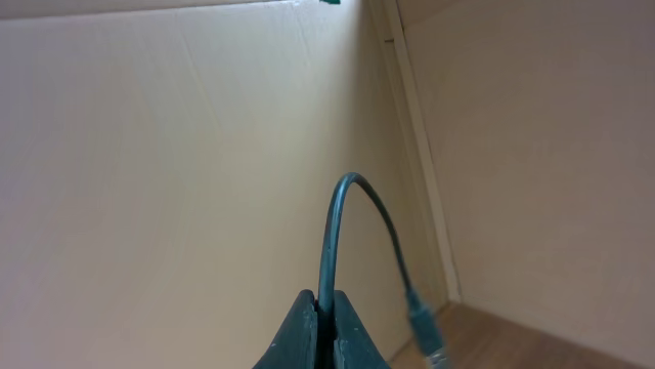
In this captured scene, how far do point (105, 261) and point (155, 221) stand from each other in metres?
0.071

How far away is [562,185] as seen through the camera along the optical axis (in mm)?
537

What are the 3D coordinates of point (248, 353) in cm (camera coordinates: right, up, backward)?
(-11.9, -26.7, -52.1)

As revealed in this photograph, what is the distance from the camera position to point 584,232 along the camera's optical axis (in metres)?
0.538

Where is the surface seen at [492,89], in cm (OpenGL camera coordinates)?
(28.8, 16.1, -56.3)

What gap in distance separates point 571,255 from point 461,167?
241mm

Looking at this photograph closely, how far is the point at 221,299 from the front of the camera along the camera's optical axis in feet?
1.610

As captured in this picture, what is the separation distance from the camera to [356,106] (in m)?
0.621

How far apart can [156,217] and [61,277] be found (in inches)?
4.58

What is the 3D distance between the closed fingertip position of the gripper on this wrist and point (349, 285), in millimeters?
568

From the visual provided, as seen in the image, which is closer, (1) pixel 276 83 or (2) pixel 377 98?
(1) pixel 276 83

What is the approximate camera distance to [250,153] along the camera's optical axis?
0.506 meters

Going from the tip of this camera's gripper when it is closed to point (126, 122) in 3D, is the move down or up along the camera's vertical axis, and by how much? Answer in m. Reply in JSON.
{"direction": "up", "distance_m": 0.110}

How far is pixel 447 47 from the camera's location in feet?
1.953

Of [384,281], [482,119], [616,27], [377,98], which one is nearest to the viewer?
[616,27]

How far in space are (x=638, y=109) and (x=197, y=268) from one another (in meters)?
0.631

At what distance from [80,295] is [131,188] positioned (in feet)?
0.449

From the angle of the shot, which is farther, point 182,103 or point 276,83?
point 276,83

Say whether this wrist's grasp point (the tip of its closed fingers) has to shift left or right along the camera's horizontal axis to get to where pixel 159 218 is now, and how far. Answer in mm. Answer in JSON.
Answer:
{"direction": "left", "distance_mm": 216}

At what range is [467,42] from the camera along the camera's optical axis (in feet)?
1.856

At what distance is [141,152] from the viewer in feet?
1.370

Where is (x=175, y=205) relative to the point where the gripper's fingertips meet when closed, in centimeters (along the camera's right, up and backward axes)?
(-19.9, 0.6, -35.1)

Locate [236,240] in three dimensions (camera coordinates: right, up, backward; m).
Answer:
(-0.131, -0.085, -0.499)

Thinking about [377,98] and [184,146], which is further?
[377,98]

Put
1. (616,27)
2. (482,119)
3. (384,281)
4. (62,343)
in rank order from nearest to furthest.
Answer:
1. (62,343)
2. (616,27)
3. (482,119)
4. (384,281)

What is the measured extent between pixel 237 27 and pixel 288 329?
1.651 ft

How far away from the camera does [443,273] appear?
0.820 meters
